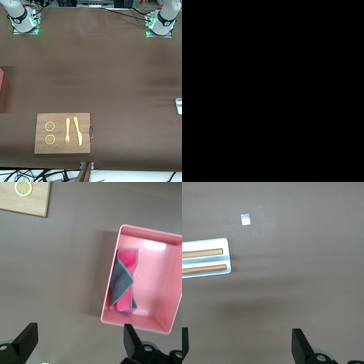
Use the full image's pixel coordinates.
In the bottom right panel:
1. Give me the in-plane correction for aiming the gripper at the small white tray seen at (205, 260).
13.0 centimeters to the left, 4.5 centimeters up
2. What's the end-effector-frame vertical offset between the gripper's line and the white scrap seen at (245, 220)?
16.3 centimeters up
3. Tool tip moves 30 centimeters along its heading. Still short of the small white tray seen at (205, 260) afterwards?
Yes
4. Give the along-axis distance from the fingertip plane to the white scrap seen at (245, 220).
37.2 centimeters
